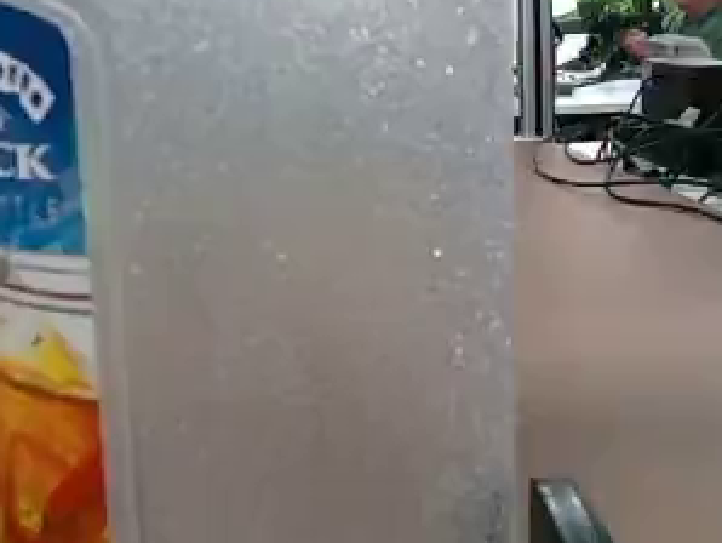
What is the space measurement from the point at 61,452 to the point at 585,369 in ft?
1.29

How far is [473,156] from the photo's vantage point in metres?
0.13

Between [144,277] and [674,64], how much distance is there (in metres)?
1.09

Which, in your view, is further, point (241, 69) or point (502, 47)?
point (502, 47)

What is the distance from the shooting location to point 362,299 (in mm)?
120

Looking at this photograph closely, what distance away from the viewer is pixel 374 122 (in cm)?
11.5

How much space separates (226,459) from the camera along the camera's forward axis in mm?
120

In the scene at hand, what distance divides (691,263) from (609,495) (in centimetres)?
35.6

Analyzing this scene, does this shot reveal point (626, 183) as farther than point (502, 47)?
Yes

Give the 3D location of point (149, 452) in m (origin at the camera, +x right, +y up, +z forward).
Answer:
(-0.026, -0.022, 0.117)

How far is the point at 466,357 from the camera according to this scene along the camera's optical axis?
0.13 m

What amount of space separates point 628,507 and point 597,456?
0.137ft

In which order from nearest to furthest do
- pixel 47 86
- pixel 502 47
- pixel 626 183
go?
pixel 47 86 < pixel 502 47 < pixel 626 183

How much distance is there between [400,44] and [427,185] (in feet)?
0.06

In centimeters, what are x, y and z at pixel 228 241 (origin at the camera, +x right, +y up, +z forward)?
(-1.6, 0.4, 11.2)

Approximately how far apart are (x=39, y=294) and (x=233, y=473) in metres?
0.03

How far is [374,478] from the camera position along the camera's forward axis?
127mm

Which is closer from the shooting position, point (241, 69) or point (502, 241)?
point (241, 69)

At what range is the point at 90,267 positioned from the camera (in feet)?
0.36

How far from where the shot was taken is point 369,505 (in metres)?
0.13

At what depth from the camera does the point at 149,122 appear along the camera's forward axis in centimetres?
10.7

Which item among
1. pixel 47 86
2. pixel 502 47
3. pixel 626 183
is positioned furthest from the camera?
pixel 626 183

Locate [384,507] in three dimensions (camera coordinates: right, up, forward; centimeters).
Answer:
(0.3, -3.1, 12.9)
